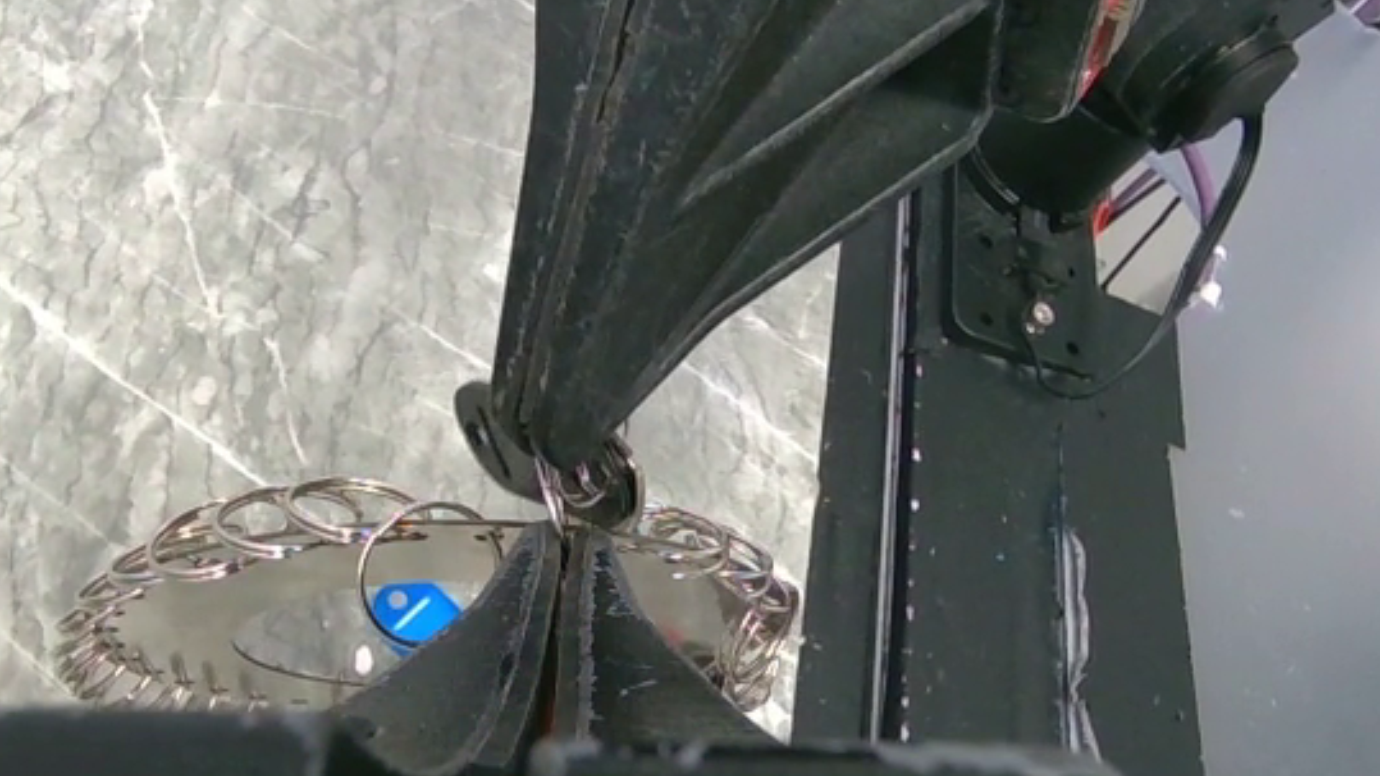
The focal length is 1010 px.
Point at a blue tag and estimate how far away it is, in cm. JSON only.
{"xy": [416, 610], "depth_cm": 29.7}
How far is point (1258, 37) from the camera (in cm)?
32.1
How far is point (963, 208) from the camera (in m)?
0.424
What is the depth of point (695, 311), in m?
0.135
